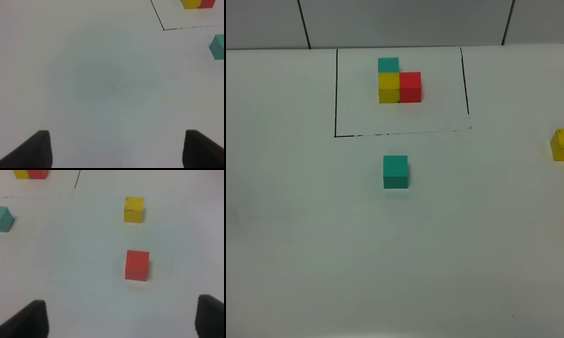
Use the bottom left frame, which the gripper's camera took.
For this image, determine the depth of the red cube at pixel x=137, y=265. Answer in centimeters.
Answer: 37.0 cm
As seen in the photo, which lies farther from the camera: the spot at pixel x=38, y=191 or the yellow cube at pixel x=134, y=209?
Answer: the spot at pixel x=38, y=191
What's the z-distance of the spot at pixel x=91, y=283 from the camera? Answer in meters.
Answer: 0.395 m
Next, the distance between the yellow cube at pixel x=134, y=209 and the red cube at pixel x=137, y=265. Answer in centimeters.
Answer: 14.0 cm
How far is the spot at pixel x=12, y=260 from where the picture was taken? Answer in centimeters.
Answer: 43.1 cm
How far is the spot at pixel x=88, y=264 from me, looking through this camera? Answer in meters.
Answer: 0.420 m
